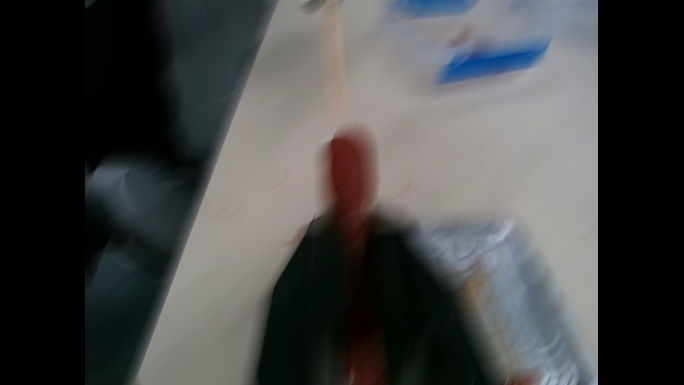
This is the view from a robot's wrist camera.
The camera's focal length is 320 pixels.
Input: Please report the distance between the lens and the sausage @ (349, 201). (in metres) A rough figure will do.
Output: 0.09 metres.
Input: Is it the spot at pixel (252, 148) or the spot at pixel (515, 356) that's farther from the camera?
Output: The spot at pixel (252, 148).
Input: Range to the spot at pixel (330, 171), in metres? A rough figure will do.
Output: 0.09 metres.
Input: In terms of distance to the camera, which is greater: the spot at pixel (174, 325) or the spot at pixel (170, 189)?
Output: The spot at pixel (170, 189).
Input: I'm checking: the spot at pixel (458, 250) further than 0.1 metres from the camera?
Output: Yes.
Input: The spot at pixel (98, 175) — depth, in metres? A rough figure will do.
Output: 0.36 metres.
